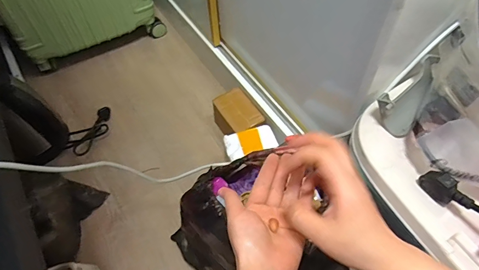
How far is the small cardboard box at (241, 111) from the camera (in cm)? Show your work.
Edge pixels: (215, 122), (253, 103)
Real span: about 10.9 cm
Span in pixels = sqrt((253 - 215)^2 + (122 - 103)^2) = 42 px
Focal length: about 350 px
Distance = focal length * real span / span in pixels = 350 * 10.9 / 42 = 90.8 cm
